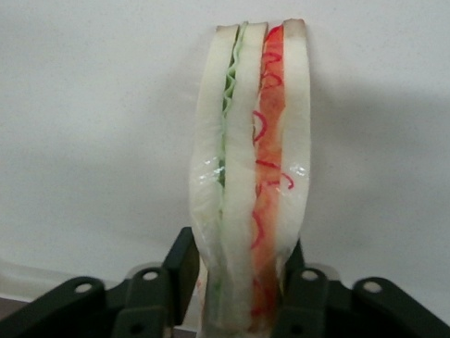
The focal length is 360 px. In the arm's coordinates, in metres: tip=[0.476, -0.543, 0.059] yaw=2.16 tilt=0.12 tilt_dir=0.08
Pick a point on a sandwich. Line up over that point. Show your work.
Sandwich: pixel (252, 172)
Where the gripper would land: (241, 245)
Offset right in the picture ≈ 0.008 m
Offset up in the picture ≈ 0.042 m
Picture right, in the arm's axes = (cos(yaw), sin(yaw)) = (cos(2.16), sin(2.16)) = (-0.556, 0.831)
Picture up, in the arm's axes = (-sin(yaw), cos(yaw)) = (-0.831, -0.556)
Move = offset right × picture right + offset up × picture up = 0.008 × (-0.556, 0.831) + 0.042 × (-0.831, -0.556) = (-0.039, -0.017) m
Goal = tip + move = (0.476, -0.543) + (-0.039, -0.017) = (0.437, -0.560) m
Length of the move = √((-0.039)² + (-0.017)²) = 0.043 m
Lined up already (within 0.02 m)? 0.043 ≥ 0.02, so no
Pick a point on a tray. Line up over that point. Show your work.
Tray: pixel (81, 89)
Where the gripper would land: (241, 245)
Offset right in the picture ≈ -0.097 m
Offset up in the picture ≈ 0.064 m
Picture right, in the arm's axes = (cos(yaw), sin(yaw)) = (cos(2.16), sin(2.16)) = (-0.556, 0.831)
Picture up, in the arm's axes = (-sin(yaw), cos(yaw)) = (-0.831, -0.556)
Move = offset right × picture right + offset up × picture up = -0.097 × (-0.556, 0.831) + 0.064 × (-0.831, -0.556) = (0.001, -0.116) m
Goal = tip + move = (0.476, -0.543) + (0.001, -0.116) = (0.477, -0.659) m
Length of the move = √(0.001² + (-0.116)²) = 0.116 m
Lined up already (within 0.02 m)? 0.116 ≥ 0.02, so no
